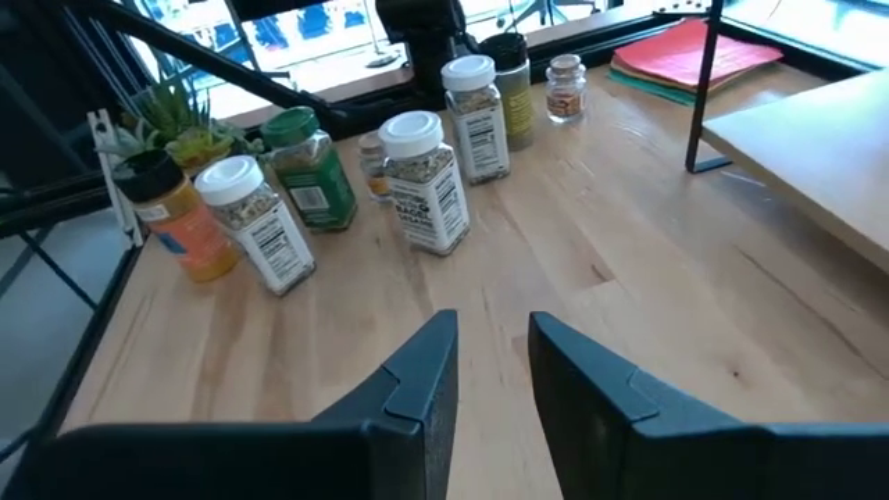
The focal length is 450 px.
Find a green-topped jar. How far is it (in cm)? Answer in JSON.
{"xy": [303, 159], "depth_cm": 37.0}
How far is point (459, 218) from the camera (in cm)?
36.3
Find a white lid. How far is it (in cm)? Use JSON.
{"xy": [229, 179], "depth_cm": 30.9}
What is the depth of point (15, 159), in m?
1.969
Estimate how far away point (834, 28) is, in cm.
49.4
